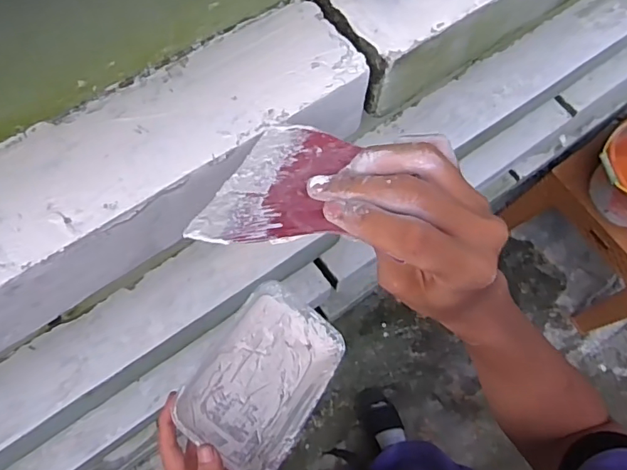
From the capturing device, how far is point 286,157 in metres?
0.294

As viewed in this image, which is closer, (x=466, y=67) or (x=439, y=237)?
(x=439, y=237)

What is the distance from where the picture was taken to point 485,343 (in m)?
0.318

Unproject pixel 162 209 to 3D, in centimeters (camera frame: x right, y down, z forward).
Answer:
(-10.0, -1.7, 33.4)

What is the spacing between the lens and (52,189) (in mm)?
310

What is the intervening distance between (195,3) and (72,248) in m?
0.173

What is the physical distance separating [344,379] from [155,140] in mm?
1351

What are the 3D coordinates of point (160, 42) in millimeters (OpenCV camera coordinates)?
(-101, -127, 334)

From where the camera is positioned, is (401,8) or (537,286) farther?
(537,286)

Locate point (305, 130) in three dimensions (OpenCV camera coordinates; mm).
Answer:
(-5, -67, 319)

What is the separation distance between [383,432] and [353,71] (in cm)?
133.1

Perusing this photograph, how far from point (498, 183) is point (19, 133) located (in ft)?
3.838

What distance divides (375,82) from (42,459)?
727mm

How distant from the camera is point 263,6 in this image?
36.1 centimetres

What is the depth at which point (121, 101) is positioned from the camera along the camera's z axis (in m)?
0.336

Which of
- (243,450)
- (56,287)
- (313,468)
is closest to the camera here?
(56,287)

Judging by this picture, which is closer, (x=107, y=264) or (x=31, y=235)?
(x=31, y=235)

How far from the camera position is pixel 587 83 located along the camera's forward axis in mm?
1034

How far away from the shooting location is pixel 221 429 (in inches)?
18.62

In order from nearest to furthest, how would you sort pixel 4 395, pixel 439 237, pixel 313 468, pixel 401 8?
pixel 439 237
pixel 401 8
pixel 4 395
pixel 313 468

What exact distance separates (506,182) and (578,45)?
590 mm

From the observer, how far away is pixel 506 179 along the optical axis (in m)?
1.270

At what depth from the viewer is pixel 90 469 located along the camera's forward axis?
3.183ft
